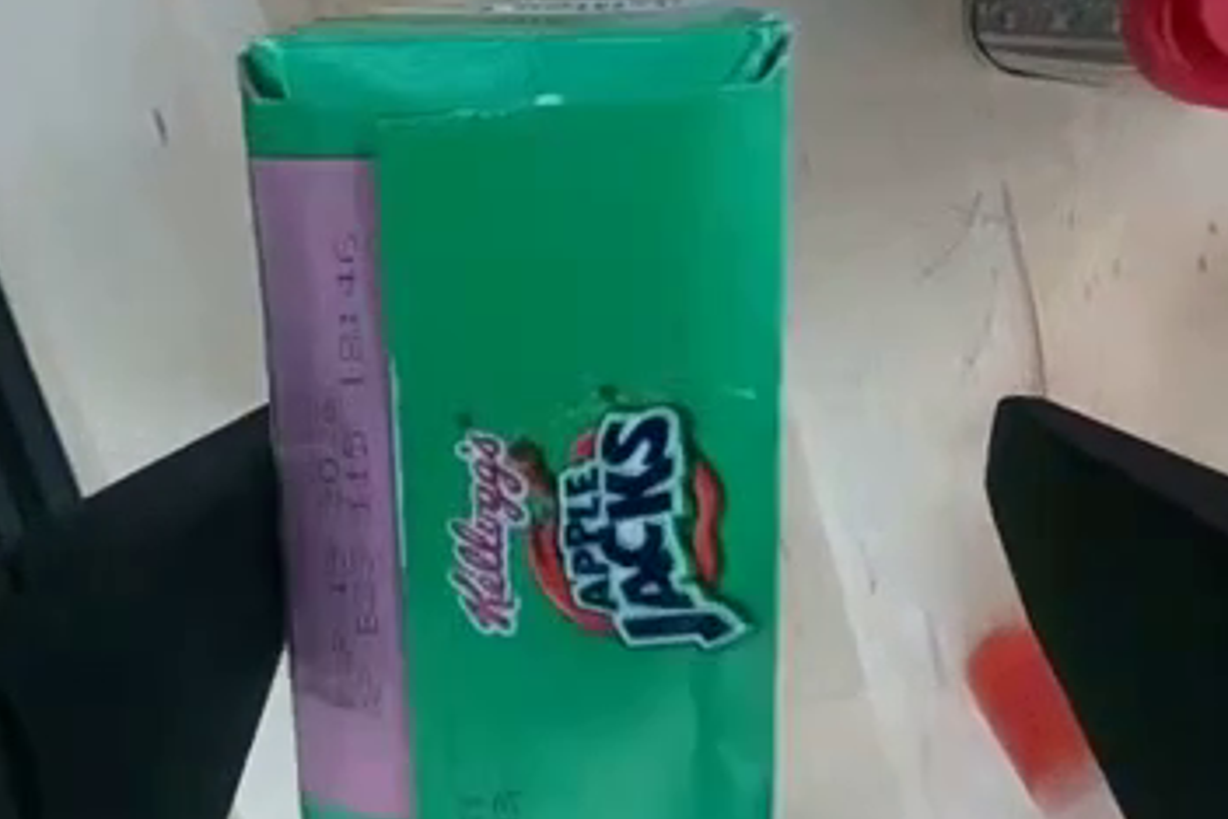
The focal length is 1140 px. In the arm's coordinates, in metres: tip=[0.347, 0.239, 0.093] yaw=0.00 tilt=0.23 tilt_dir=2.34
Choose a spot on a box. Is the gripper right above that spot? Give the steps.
Box: at (523, 449)
Going straight down, the gripper lands at: (677, 468)
Error right in the image ≈ -0.010 m
Error up in the image ≈ 0.010 m
Image right, in the arm's axes = (cos(yaw), sin(yaw)) = (cos(0.00), sin(0.00)) = (1.000, 0.000)
Image up, in the arm's axes = (-sin(yaw), cos(yaw)) = (0.000, 1.000)
Move = error right · image right + error up · image up = -0.010 · (1.000, 0.000) + 0.010 · (0.000, 1.000) = (-0.010, 0.010) m
Goal = tip + move = (0.347, 0.239) + (-0.010, 0.010) = (0.337, 0.249) m
Length of the move = √((-0.010)² + 0.010²) = 0.014 m
Lined up (within 0.02 m)? 0.014 < 0.02, so yes
